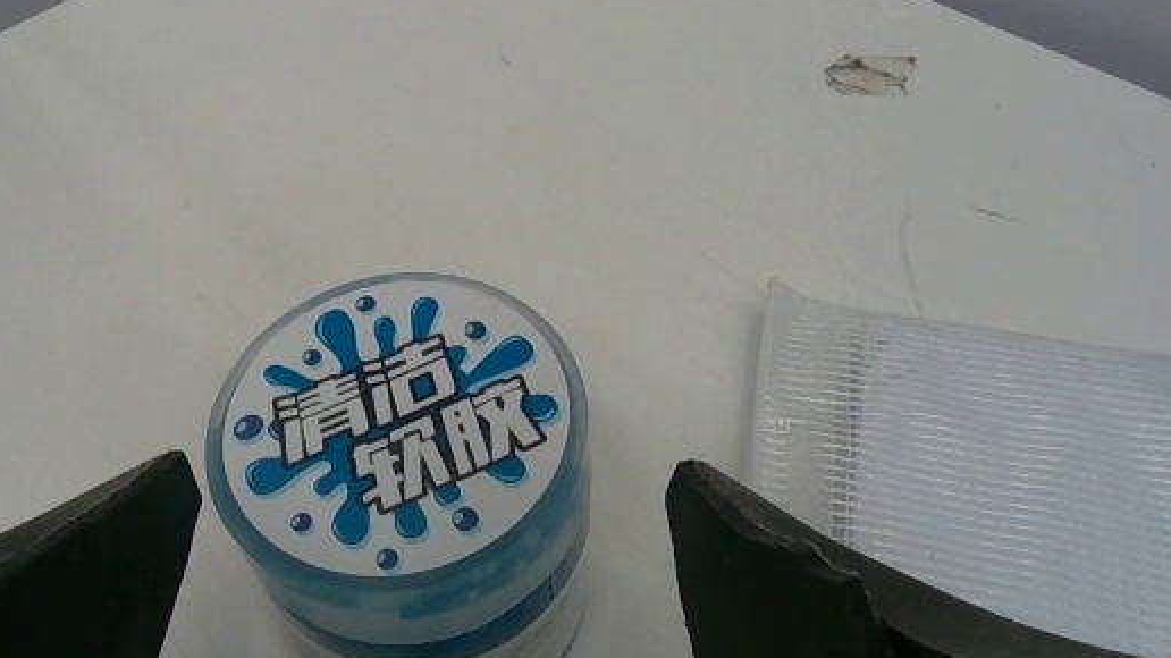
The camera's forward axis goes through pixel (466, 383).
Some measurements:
Input: In the camera's frame, with x forward, y right, z down, what is the (x, y, z) position of the small round jar in centimetres?
Output: (13.8, -1.0, 1.5)
Input: Relative to the camera, what is the 3D location of the blue-and-white splash label? Give three values in centimetres along the axes x forward, y right, z down.
Output: (14.4, -1.1, 0.7)
